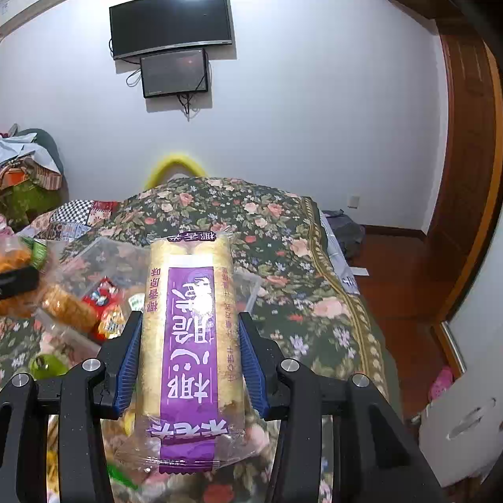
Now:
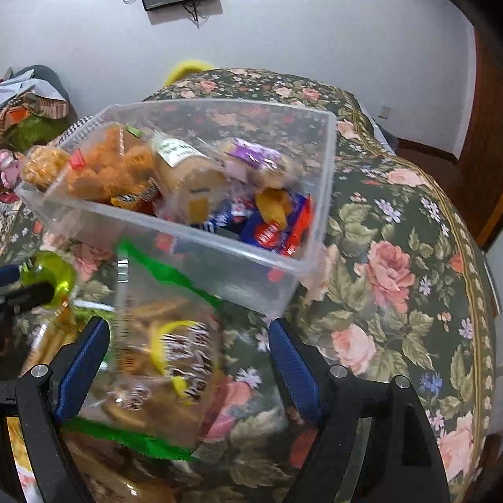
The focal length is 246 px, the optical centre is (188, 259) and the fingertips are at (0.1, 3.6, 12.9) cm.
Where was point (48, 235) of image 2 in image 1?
[46, 334]
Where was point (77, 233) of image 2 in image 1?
[70, 339]
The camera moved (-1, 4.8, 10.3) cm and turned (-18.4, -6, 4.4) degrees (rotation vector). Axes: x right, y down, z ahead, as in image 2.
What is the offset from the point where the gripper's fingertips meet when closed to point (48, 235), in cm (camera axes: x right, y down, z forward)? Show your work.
Same point in image 1: (46, 334)
Lens distortion: too large to triangulate
Depth by eye: about 25.6 cm
Right of the camera: about -16.4 cm
Down from the camera: about -2.9 cm
From the fingertips = (right, down, depth) - fingertips = (-16.4, -2.9, 25.6) - (0.1, 3.6, 12.9) = (-16.5, -6.5, 12.7) cm
Would closing now pinch that exact spot? no
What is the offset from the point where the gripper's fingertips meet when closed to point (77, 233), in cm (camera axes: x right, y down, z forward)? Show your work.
Same point in image 1: (70, 339)
Lens distortion: too large to triangulate
Depth by eye: about 20.6 cm
Right of the camera: about -10.0 cm
Down from the camera: about -2.4 cm
From the fingertips = (right, down, depth) - fingertips = (-10.0, -2.4, 20.6) - (0.1, 3.6, 12.9) = (-10.1, -6.0, 7.7) cm
Would closing now pinch that exact spot? no
